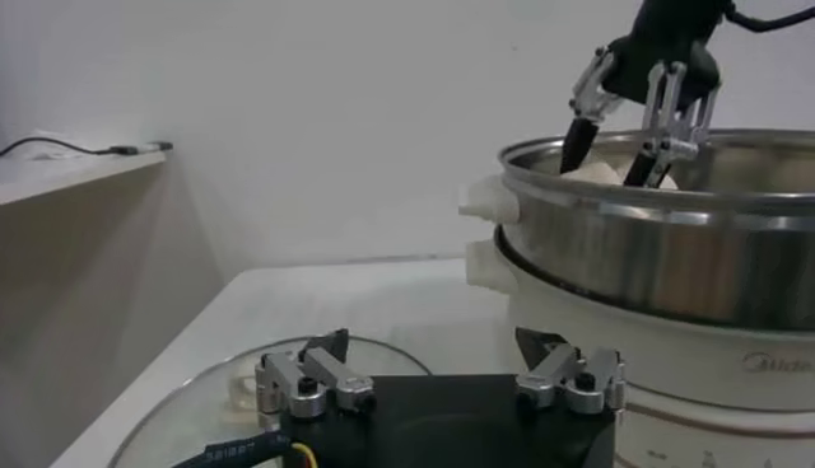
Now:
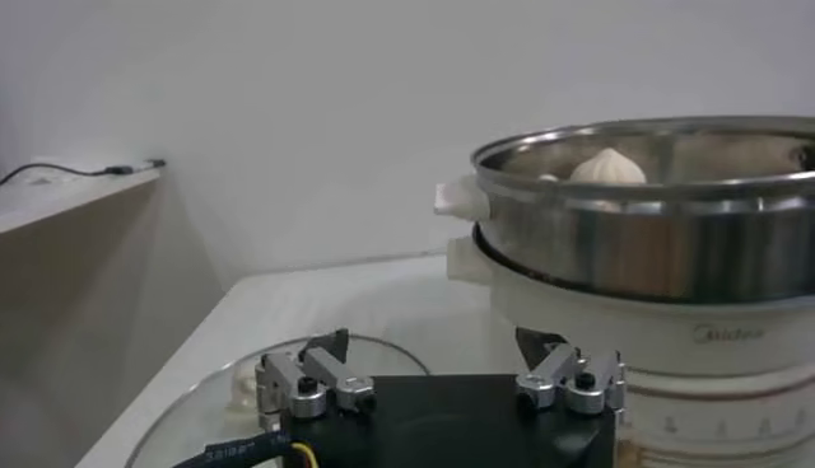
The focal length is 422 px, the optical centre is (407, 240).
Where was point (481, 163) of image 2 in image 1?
[510, 161]
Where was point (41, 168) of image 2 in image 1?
[43, 142]
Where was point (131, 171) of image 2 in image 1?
[136, 152]
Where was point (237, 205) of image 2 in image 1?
[243, 194]
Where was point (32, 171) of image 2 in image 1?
[33, 144]
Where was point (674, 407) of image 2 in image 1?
[714, 441]
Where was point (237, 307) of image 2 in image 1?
[237, 299]
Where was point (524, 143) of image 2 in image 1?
[553, 146]
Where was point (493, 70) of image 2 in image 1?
[517, 70]
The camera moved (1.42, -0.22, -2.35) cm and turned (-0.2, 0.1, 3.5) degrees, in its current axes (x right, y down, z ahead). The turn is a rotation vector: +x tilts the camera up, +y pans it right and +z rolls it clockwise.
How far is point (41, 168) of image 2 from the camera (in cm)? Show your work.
Same point in image 1: (43, 142)
Lens distortion: small
Without the rotation = (43, 142) rotated by (0.2, -0.1, -3.5) degrees = (36, 163)
Parallax in x = 36 − 41 = -5 px, too small to triangulate
Estimated depth ≈ 66.2 cm
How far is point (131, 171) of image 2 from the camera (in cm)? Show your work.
Same point in image 1: (136, 152)
Lens distortion: small
Without the rotation = (136, 152) rotated by (0.2, -0.1, -3.5) degrees = (130, 167)
Parallax in y = 167 − 171 = -4 px, too small to triangulate
Estimated depth ≈ 64.4 cm
